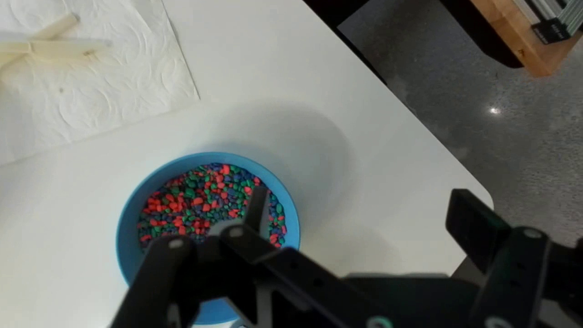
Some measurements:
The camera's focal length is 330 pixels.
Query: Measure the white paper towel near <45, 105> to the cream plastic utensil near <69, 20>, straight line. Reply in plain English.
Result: They're about 8.8 cm apart.
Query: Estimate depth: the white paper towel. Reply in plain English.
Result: About 33.6 cm.
